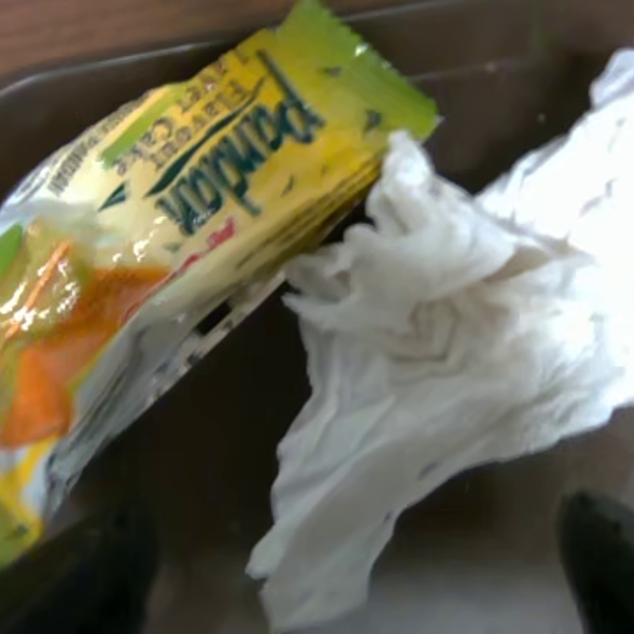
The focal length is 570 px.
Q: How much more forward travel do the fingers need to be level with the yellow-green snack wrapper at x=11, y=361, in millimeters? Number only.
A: 23
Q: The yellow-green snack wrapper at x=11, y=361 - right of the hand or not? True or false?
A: False
